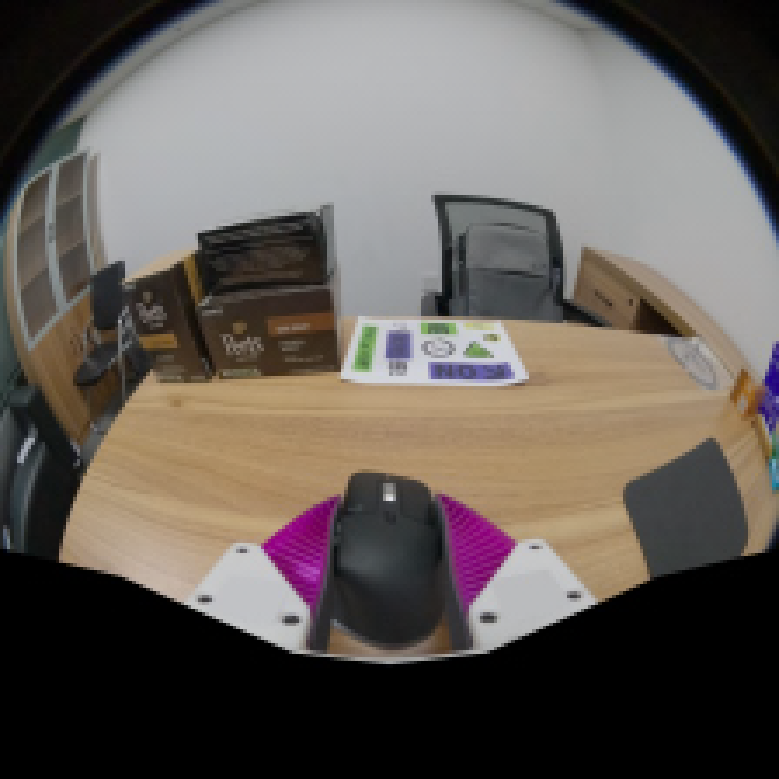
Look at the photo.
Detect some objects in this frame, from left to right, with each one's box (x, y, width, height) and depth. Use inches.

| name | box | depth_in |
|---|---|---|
| brown cardboard box | [125, 250, 87, 133] | 9.4 |
| brown cardboard box | [198, 271, 143, 108] | 11.1 |
| white printed paper sheet | [341, 316, 188, 70] | 13.9 |
| black office chair | [421, 195, 188, 132] | 27.9 |

